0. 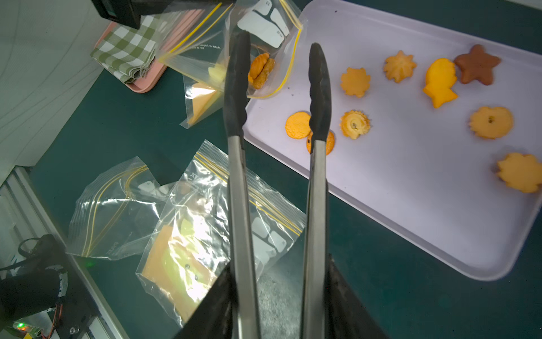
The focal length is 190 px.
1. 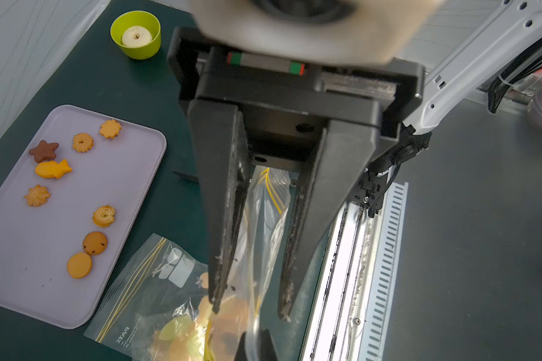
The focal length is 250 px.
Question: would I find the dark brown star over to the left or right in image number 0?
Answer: Right

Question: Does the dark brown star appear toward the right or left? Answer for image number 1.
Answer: Left

